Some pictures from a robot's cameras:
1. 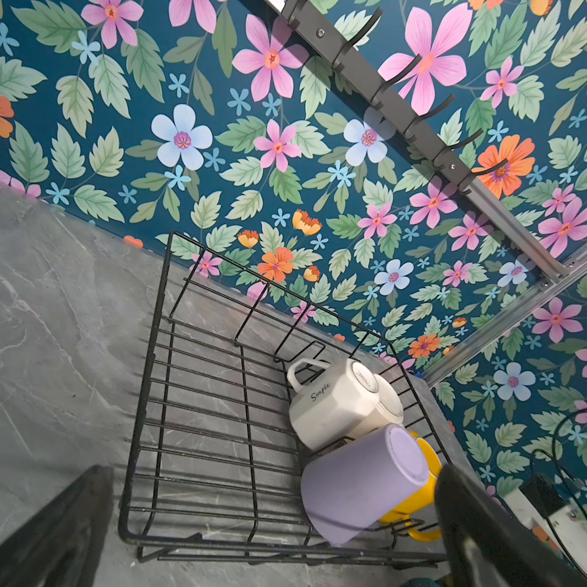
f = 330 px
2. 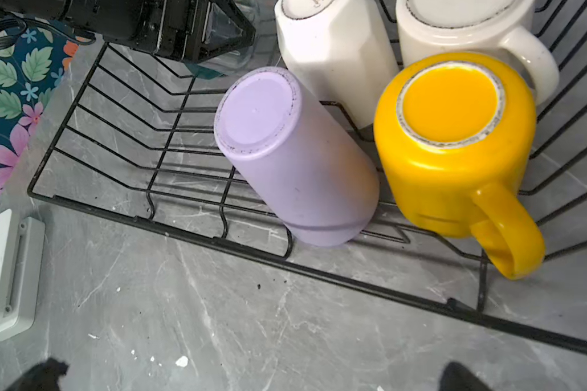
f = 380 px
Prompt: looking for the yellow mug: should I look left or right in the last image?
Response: right

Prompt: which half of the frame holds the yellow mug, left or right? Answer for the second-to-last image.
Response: right

